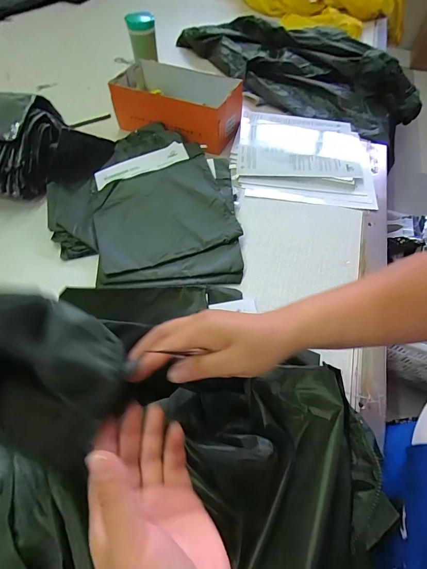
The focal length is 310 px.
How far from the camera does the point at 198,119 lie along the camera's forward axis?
2.324 feet

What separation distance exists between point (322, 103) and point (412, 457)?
3.209ft

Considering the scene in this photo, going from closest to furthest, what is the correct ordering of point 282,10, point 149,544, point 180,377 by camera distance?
point 149,544, point 180,377, point 282,10

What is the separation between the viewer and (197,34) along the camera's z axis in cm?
99.1

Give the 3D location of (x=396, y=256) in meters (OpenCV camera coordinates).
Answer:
(0.694, -0.106, 1.173)

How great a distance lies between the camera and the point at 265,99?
2.939ft

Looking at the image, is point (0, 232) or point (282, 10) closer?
point (0, 232)

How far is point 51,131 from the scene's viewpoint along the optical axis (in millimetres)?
662

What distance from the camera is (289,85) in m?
0.928

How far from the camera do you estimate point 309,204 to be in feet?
2.268

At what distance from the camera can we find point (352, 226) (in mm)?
652

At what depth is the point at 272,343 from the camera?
0.257 m

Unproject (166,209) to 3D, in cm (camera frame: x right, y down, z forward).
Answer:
(-9.5, -15.1, 62.3)

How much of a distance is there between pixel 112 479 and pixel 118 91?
81.7cm

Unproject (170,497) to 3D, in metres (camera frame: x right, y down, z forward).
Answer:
(-0.031, 0.154, 0.224)

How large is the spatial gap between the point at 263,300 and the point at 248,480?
0.945 feet

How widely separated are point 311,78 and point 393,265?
2.861ft

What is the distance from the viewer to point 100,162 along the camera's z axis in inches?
28.79

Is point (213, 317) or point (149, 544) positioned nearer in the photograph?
point (149, 544)

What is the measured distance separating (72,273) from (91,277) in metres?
0.042

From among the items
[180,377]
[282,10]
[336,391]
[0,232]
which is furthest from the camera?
[282,10]

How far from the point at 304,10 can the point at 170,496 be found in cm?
159.6

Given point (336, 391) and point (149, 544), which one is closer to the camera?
point (149, 544)
